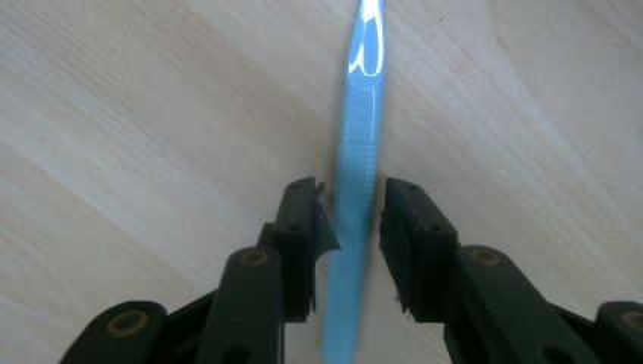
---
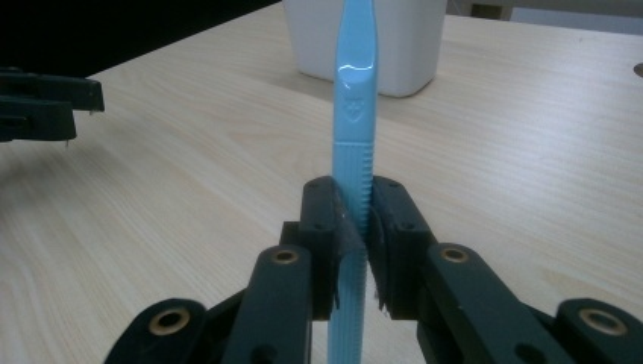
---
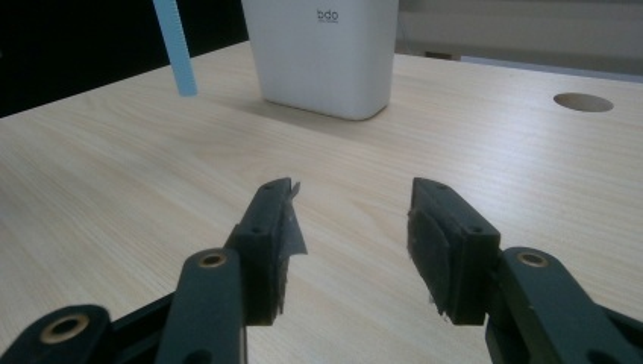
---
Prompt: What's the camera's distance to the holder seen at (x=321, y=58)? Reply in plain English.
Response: 0.298 m, roughly.

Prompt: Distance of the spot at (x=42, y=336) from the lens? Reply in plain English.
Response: I'd say 0.051 m.

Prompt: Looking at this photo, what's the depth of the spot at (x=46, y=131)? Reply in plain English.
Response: Somewhere near 0.355 m.

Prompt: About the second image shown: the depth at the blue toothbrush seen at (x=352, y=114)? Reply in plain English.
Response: About 0.077 m.

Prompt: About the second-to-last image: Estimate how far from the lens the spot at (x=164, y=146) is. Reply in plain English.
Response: Depth: 0.283 m.

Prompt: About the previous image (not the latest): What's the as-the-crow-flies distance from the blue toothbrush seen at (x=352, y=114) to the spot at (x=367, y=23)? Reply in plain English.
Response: roughly 0.020 m

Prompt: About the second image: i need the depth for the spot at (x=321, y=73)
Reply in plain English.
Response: I'd estimate 0.333 m.

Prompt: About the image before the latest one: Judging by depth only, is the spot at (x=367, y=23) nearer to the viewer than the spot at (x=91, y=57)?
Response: Yes.

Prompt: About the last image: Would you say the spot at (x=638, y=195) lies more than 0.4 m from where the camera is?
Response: No.

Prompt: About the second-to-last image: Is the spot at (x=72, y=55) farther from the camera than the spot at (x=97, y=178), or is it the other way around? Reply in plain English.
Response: That's the spot at (x=72, y=55).

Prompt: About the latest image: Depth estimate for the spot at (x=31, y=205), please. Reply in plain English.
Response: Estimated at 0.247 m.

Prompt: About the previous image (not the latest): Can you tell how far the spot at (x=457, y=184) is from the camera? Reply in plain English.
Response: It's roughly 0.211 m from the lens.

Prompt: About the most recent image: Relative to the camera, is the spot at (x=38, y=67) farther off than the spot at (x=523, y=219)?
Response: Yes.

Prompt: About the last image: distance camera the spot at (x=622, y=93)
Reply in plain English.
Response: Somewhere near 0.338 m.

